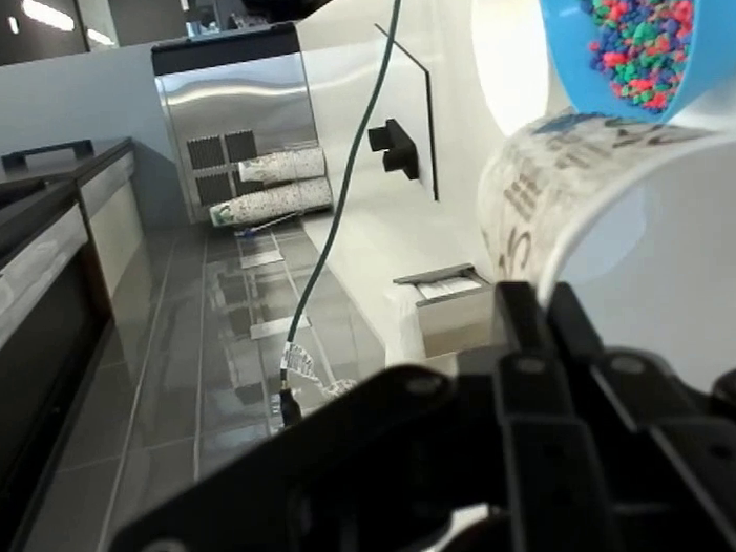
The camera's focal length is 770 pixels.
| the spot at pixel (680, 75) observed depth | 41.4 centimetres |
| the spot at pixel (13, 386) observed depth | 120.3 centimetres |
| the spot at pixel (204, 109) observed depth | 262.9 centimetres |
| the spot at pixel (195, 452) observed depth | 112.9 centimetres |
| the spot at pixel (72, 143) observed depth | 236.2 centimetres |
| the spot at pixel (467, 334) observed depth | 96.9 centimetres |
